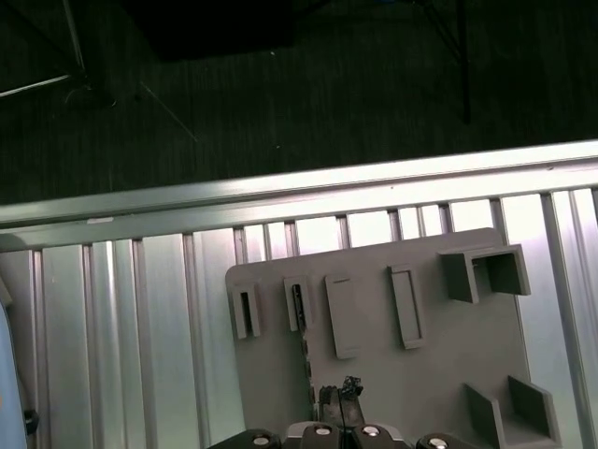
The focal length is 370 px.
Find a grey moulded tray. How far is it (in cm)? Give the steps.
Location: (414, 317)
Opposite edges: (240, 379), (521, 337)
Apparent span = √((521 - 240)² + (379 - 337)²) = 284 px
Real span ≈ 20.8 cm
Distance = focal length · real span / apparent span = 370 · 20.8 / 284 = 27.1 cm
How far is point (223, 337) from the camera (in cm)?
27.5
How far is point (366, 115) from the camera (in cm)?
111.5
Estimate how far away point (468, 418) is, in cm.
26.2
